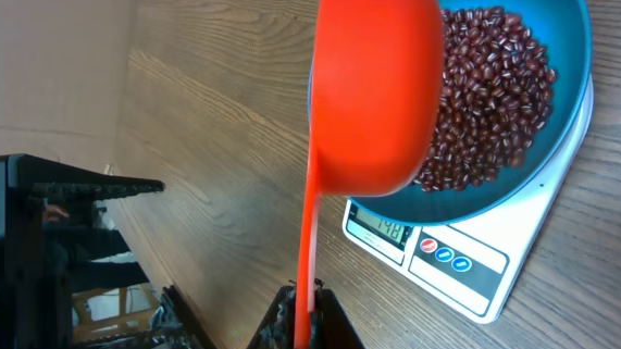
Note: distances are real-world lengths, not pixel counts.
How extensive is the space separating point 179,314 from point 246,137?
1.086 feet

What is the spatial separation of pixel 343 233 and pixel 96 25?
28.55 inches

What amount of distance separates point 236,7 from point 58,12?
1.447 feet

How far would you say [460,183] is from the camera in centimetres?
23.4

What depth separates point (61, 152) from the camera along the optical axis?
81.4 cm

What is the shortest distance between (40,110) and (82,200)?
681 millimetres

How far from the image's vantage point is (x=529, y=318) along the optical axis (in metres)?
0.25

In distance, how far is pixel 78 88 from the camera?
781 mm

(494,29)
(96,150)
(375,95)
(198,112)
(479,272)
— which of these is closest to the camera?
(375,95)

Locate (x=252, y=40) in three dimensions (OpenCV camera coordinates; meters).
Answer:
(-0.078, -0.181, 0.479)

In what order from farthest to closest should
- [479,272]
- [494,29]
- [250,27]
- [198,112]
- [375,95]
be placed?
[198,112] → [250,27] → [479,272] → [494,29] → [375,95]

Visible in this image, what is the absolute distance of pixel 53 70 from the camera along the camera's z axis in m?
0.74

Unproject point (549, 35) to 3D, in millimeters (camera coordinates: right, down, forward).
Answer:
(137, -79, 198)

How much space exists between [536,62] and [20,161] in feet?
0.99

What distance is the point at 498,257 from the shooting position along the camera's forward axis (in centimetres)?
24.3

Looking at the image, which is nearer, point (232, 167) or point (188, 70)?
point (232, 167)

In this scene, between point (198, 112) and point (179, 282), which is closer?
point (198, 112)

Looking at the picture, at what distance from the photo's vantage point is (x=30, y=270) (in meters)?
0.21

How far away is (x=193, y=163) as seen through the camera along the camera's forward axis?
0.60 meters

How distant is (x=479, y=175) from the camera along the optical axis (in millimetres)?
227

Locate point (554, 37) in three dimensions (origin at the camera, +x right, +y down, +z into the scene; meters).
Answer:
(0.137, -0.077, 0.196)

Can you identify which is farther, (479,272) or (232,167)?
(232,167)

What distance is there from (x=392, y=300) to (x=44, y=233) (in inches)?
11.01
